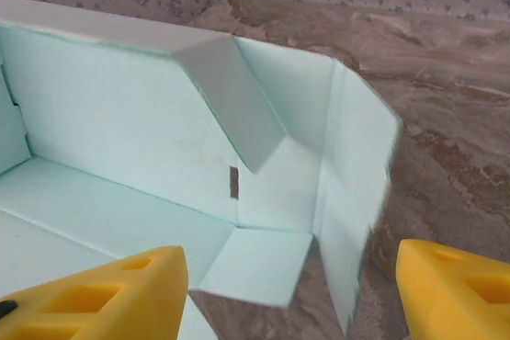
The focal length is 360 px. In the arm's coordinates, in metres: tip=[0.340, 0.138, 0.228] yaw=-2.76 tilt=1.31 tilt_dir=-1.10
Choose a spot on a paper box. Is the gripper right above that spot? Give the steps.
Paper box: at (145, 134)
Spot straight below the gripper: below the image
Error right in the image ≈ -0.082 m
Error up in the image ≈ 0.089 m
Image right, in the arm's axes = (cos(yaw), sin(yaw)) = (cos(-2.76), sin(-2.76)) = (-0.928, -0.372)
Image up, in the arm's axes = (-sin(yaw), cos(yaw)) = (0.372, -0.928)
Move = error right × image right + error up × image up = -0.082 × (-0.928, -0.372) + 0.089 × (0.372, -0.928) = (0.109, -0.052) m
Goal = tip + move = (0.340, 0.138) + (0.109, -0.052) = (0.449, 0.086) m
Distance to move = √(0.109² + (-0.052)²) = 0.121 m
Lined up (within 0.02 m)? 0.121 ≥ 0.02, so no
